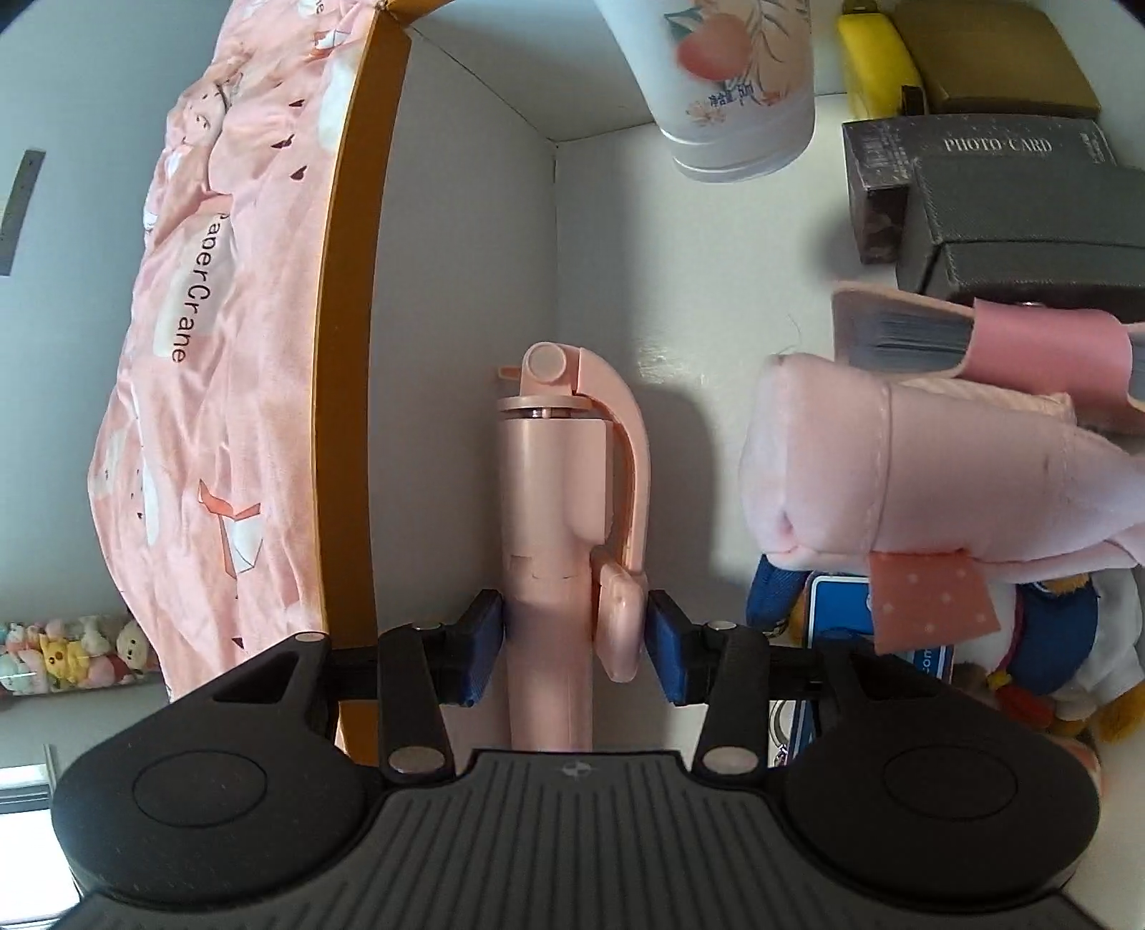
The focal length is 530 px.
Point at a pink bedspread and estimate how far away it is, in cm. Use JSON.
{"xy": [200, 488], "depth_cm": 39.1}
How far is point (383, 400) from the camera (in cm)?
12.2
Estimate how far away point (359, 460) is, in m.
0.115
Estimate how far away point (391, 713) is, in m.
0.072
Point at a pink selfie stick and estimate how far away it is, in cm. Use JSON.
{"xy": [574, 595], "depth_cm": 13.7}
